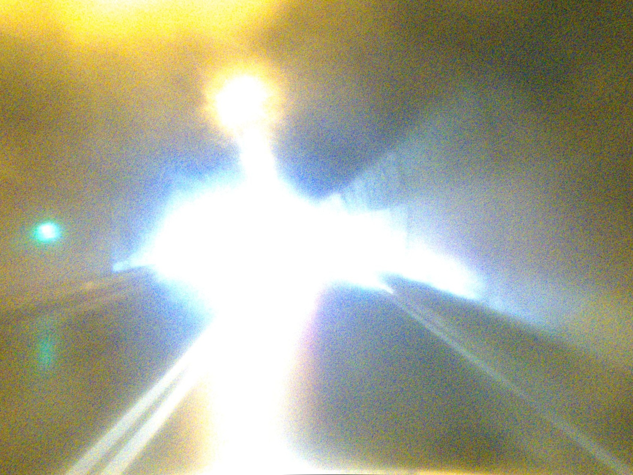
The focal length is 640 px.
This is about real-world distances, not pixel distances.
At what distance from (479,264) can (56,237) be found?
11.0 m

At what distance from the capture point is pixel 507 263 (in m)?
11.9

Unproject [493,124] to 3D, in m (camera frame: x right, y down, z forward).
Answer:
(3.49, -2.11, 12.45)

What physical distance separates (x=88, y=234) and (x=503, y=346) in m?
14.9

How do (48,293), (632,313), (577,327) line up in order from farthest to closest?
(48,293) > (577,327) > (632,313)

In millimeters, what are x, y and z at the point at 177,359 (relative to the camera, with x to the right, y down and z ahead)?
(-1630, 1358, 7535)

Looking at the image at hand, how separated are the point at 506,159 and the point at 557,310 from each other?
370cm

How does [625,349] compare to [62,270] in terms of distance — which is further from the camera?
[62,270]

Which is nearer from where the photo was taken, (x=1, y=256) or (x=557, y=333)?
(x=557, y=333)

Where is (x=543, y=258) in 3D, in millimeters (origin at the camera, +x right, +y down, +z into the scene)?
(3666, 322, 10207)

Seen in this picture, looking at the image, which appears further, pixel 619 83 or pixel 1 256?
pixel 1 256

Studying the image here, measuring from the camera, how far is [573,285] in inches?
352

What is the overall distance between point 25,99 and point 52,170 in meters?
2.96

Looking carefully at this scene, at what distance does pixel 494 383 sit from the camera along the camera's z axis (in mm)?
7144

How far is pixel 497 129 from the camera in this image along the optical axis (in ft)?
41.3

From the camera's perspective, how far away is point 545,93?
9877 millimetres

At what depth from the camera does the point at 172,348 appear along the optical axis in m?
8.33

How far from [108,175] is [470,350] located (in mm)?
15988

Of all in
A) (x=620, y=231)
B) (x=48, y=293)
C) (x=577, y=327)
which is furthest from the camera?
(x=48, y=293)

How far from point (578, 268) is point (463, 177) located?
6.87m

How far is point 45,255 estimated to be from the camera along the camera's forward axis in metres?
16.2

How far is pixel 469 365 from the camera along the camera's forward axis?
8.08m

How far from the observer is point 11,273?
1419cm
